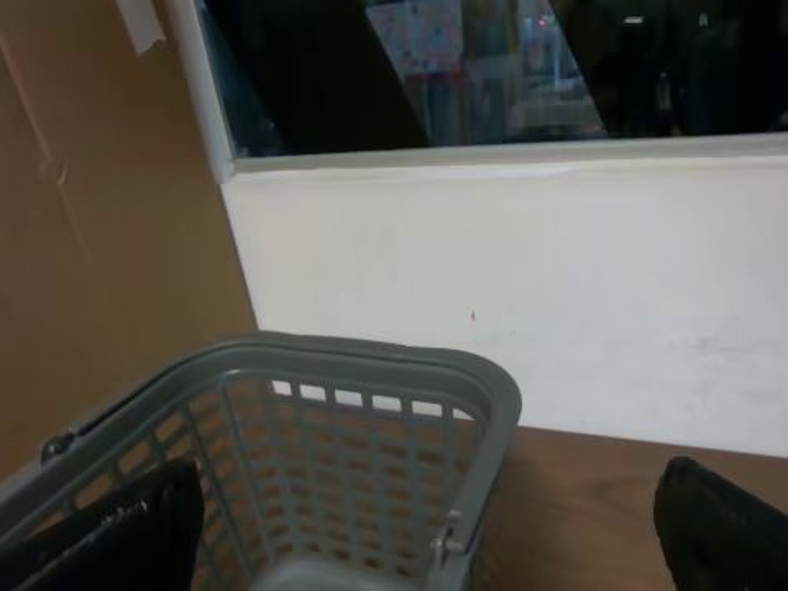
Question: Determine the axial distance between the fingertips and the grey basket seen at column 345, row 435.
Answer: Approx. 27.7 centimetres.

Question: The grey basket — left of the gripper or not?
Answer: yes

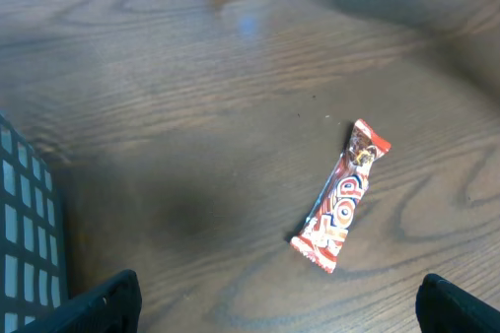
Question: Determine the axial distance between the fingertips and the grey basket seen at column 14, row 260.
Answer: Approx. 9.0 centimetres.

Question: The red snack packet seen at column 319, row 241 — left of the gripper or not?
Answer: no

